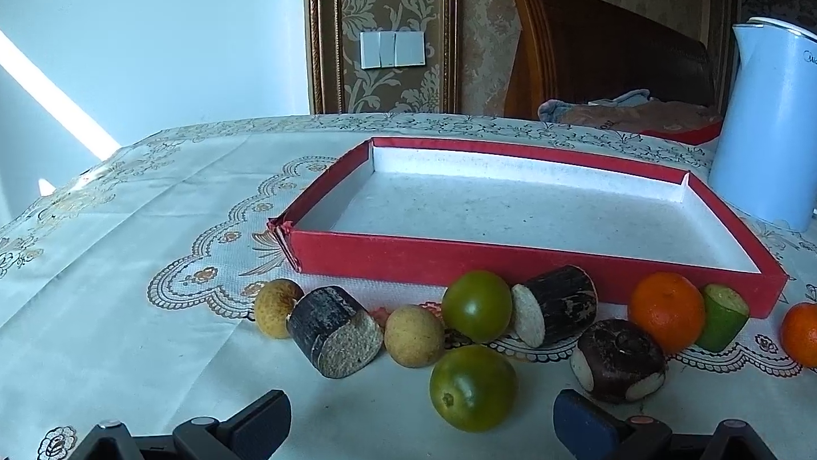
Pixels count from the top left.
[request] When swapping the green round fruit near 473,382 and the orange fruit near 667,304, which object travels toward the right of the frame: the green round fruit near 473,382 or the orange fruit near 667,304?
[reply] the green round fruit
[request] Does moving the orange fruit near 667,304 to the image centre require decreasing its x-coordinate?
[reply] yes
